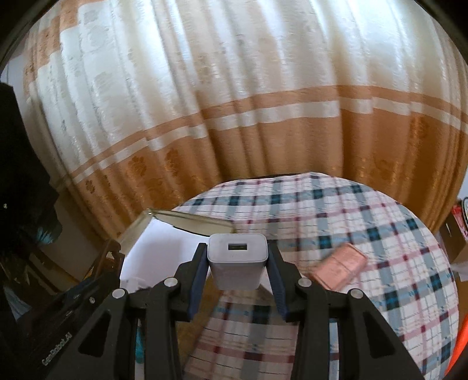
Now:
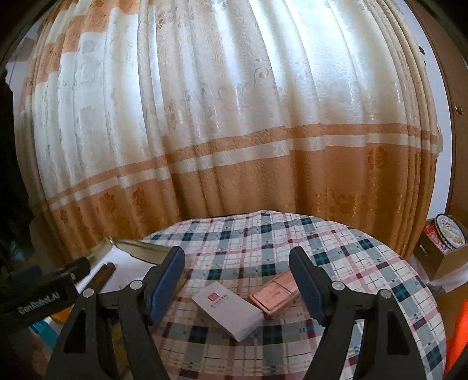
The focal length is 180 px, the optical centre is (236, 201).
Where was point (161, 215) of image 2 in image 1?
[196, 173]
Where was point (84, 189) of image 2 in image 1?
[110, 156]
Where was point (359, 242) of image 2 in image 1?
[406, 221]
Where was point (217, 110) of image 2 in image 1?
[259, 63]
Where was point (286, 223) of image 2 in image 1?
[337, 189]
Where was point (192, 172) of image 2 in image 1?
[232, 129]
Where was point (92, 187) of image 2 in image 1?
[119, 153]
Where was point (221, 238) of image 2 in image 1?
[271, 203]
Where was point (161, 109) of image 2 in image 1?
[190, 63]
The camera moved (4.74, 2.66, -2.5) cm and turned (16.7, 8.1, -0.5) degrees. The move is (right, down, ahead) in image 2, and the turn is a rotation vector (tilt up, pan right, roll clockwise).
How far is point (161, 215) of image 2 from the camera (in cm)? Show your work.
Match in image 1: (196, 173)
Lens distortion: too large to triangulate
Estimated depth ≈ 55.8 cm
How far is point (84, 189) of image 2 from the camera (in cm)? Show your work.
Match in image 1: (110, 156)
Lens distortion: too large to triangulate
Estimated depth ≈ 53.2 cm
